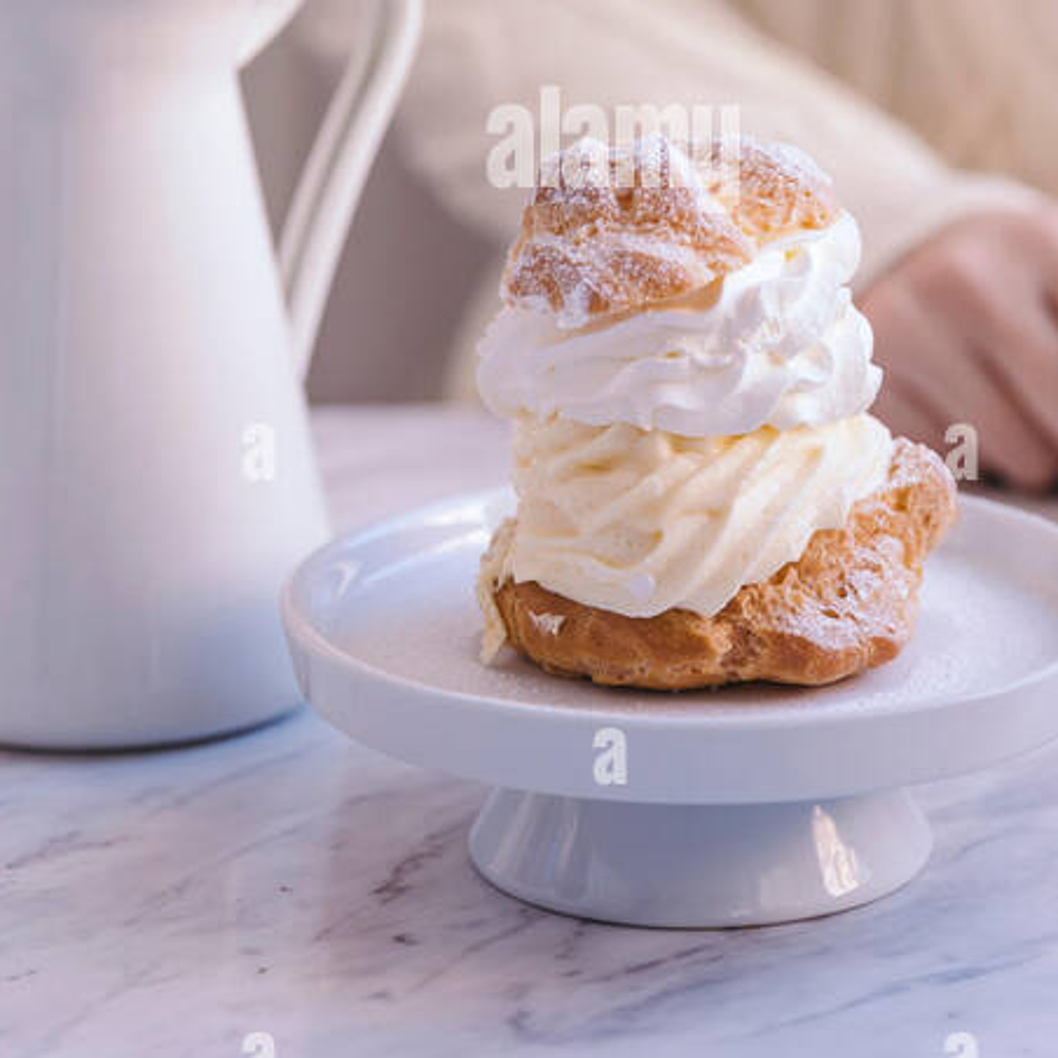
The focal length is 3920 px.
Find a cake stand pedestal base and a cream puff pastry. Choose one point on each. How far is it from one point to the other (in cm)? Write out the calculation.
Cake stand pedestal base: pixel (698, 857), depth ≈ 75.5 cm
Cream puff pastry: pixel (701, 429), depth ≈ 73.5 cm
Gap across the image ≈ 8.3 cm
Depth gap = 75.5 - 73.5 = 2.0 cm
Distance = sqrt(gap across the image^2 + depth gap^2) = sqrt(8.3^2 + 2.0^2) = 8.5 cm
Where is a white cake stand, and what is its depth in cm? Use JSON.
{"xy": [708, 750], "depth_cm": 71.1}
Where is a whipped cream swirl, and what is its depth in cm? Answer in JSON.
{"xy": [701, 356], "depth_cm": 73.5}
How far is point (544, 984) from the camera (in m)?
0.73
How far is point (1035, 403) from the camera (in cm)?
103.2
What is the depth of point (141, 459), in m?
0.82
